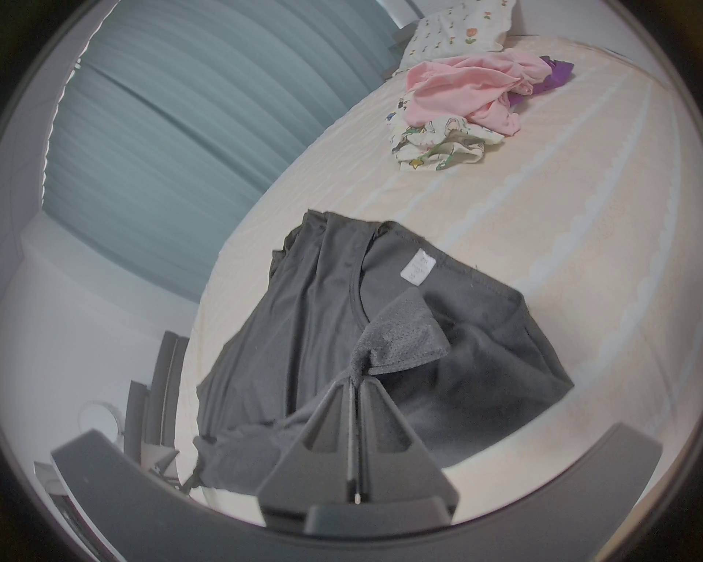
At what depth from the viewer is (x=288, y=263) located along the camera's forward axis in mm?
308

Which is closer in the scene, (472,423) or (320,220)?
(472,423)

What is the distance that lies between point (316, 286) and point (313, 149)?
881mm

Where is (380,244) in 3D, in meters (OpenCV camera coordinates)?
(0.032, -0.039, 0.198)

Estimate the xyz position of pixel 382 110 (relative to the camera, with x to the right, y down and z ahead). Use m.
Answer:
(0.101, -0.552, 0.480)

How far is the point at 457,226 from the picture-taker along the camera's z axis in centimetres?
16.3

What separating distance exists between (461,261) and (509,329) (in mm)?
68

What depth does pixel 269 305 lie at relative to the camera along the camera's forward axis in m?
0.302

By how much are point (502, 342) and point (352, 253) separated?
0.175 m

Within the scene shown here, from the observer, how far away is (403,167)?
0.828ft

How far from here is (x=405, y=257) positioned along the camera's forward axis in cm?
17.9

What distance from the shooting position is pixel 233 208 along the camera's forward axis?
136.5 centimetres

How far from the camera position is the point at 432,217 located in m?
0.187

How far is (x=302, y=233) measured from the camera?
31.6cm

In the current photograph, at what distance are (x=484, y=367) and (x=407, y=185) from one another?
0.230 meters

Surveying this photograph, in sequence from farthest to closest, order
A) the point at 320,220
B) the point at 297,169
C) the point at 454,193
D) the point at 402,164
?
1. the point at 297,169
2. the point at 320,220
3. the point at 402,164
4. the point at 454,193

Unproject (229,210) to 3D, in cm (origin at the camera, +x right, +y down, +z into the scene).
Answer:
(-102.8, -59.4, 137.2)

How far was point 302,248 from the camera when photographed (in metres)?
0.306

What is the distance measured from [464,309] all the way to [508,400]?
70 mm

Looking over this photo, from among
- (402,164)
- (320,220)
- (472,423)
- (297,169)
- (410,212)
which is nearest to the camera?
(472,423)

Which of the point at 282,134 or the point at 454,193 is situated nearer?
the point at 454,193

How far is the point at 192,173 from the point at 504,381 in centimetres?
184.2

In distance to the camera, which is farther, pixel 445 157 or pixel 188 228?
pixel 188 228
